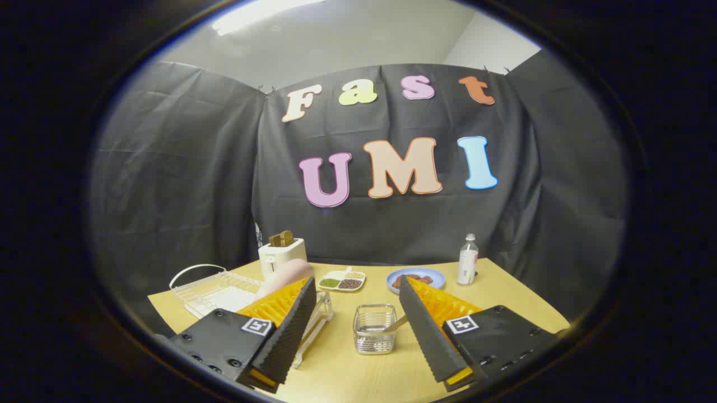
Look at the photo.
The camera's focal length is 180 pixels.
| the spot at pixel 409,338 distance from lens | 281 millimetres. |
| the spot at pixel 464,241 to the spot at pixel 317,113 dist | 1150 millimetres. |
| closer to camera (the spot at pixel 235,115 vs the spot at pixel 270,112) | The spot at pixel 235,115. |
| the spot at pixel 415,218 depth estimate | 840 millimetres. |
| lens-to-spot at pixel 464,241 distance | 754 millimetres. |
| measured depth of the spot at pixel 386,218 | 881 millimetres. |
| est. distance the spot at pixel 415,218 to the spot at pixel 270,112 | 1220 millimetres. |
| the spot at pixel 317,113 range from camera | 958 millimetres. |
